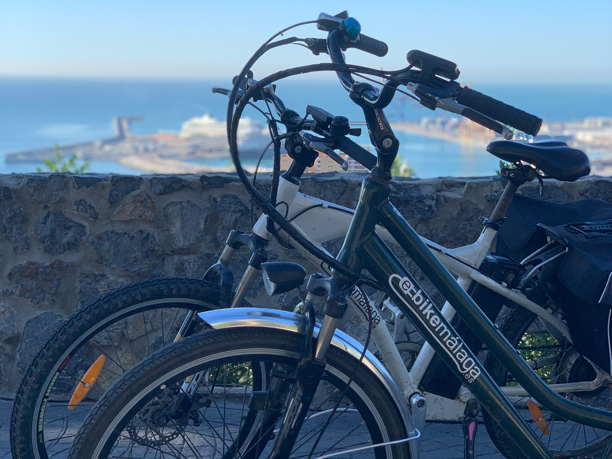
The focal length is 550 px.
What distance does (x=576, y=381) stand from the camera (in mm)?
2127

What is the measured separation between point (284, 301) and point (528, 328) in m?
1.16

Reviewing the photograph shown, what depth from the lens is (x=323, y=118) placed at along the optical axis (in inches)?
59.1

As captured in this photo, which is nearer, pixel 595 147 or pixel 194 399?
pixel 194 399

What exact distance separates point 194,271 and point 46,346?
37.0 inches

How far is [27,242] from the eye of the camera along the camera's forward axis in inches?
105

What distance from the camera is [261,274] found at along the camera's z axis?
2299mm

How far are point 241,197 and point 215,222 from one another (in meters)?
0.19

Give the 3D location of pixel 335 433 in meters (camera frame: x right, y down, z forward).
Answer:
(0.12, 0.84, 2.26)

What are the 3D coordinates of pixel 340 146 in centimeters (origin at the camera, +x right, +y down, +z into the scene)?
(10, -23, 153)

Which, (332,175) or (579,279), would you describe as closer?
(579,279)

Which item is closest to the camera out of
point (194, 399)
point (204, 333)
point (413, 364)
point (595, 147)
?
point (204, 333)

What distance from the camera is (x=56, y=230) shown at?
2.67 metres

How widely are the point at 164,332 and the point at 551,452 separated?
5.79 feet

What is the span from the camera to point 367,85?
1386 millimetres

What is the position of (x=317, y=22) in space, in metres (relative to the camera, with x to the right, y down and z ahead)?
(0.03, -0.62, 1.64)

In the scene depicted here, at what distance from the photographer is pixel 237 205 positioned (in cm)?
268

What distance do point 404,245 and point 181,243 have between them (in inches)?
57.0

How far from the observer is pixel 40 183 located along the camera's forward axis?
2613mm

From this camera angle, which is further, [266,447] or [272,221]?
[266,447]

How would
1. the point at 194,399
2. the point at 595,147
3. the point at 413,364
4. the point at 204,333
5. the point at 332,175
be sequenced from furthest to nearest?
the point at 595,147 → the point at 332,175 → the point at 413,364 → the point at 194,399 → the point at 204,333

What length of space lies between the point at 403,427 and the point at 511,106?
0.90 m

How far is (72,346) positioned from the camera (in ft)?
6.24
